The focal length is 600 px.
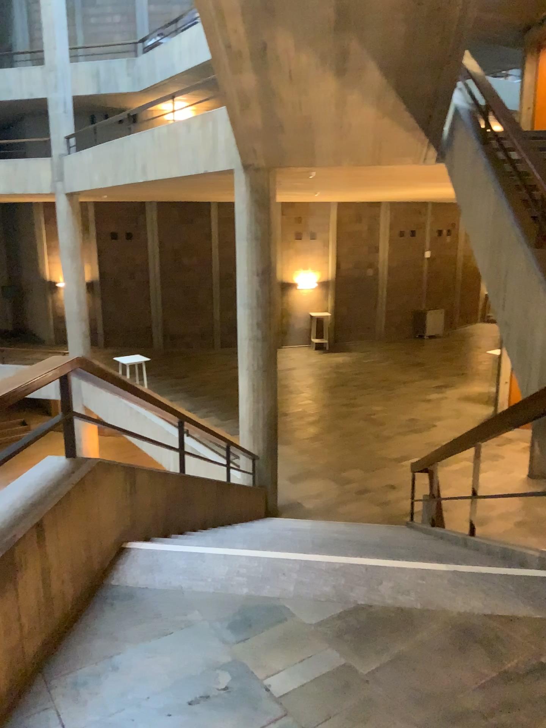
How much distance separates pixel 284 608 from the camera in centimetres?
238

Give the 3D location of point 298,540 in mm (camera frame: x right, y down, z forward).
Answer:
(164, 1130, 3699)

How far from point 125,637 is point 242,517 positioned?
8.44ft

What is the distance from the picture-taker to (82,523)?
2422mm

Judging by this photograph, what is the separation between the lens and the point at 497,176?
175 inches

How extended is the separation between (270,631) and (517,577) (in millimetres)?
1121

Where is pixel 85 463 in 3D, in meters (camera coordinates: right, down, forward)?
(-0.79, 0.45, 2.55)

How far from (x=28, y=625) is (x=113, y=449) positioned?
1265 mm

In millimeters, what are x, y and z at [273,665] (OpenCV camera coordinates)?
(4, 1064, 2074)

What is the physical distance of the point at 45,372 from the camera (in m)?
2.38

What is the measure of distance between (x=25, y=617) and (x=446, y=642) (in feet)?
4.82

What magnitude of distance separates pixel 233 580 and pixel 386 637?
0.68 m

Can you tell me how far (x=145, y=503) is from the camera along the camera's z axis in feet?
10.4

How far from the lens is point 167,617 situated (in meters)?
2.33

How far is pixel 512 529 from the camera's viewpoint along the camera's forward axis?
3326 millimetres

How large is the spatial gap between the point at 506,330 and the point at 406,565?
230 cm

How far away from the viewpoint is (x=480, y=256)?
4.33 meters

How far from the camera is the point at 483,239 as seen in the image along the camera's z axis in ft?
14.1
